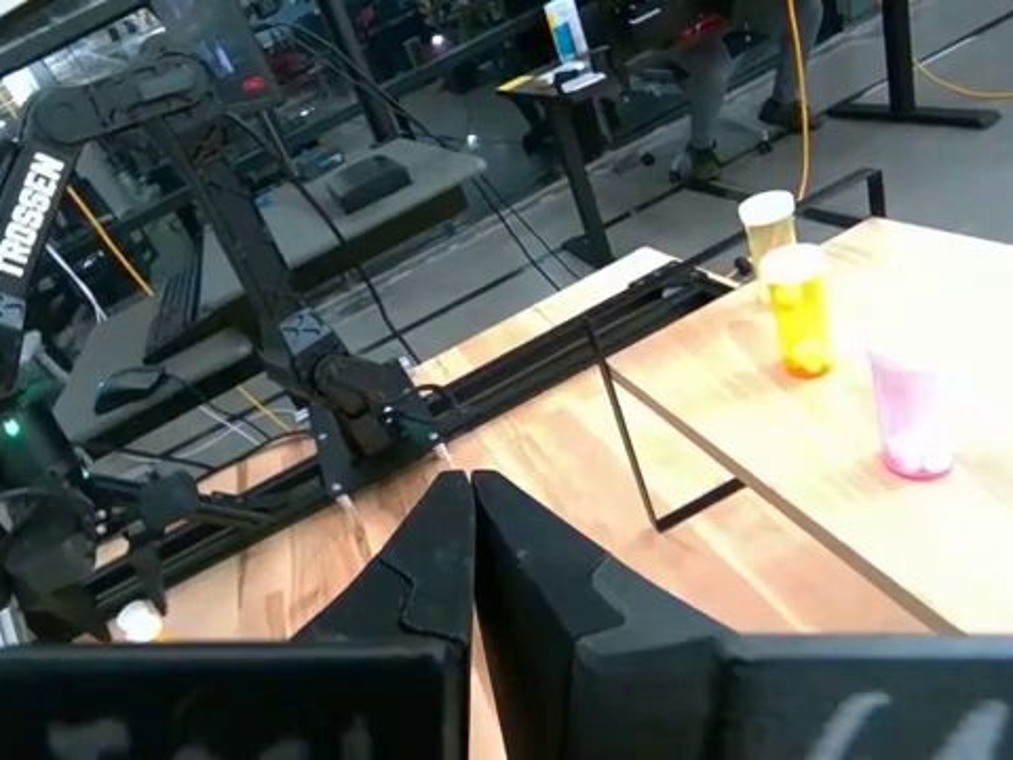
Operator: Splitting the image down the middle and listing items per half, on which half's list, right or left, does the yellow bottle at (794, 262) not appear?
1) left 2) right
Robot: 1)
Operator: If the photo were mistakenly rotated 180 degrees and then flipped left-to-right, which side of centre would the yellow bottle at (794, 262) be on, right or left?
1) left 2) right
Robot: 2)
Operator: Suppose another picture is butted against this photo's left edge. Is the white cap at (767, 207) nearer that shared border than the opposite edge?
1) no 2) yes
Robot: 1)
